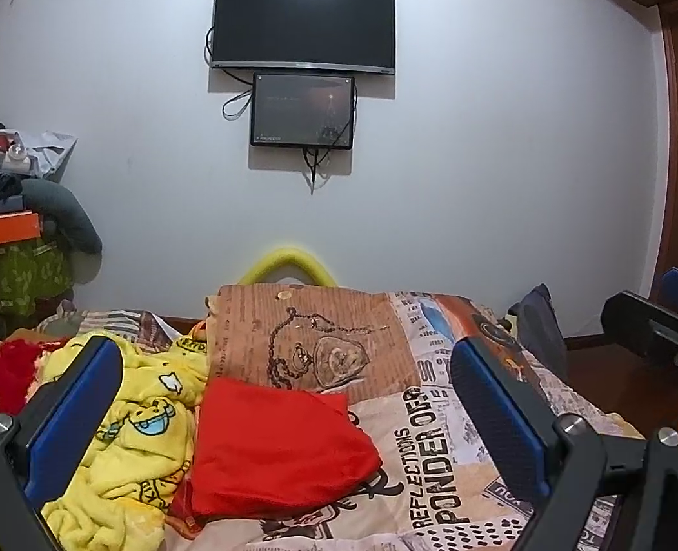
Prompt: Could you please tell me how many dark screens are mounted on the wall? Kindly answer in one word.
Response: Two

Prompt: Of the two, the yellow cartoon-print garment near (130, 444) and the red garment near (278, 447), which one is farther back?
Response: the red garment

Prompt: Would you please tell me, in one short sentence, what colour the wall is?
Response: The wall is white.

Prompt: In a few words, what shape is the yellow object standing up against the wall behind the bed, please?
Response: A curved arch

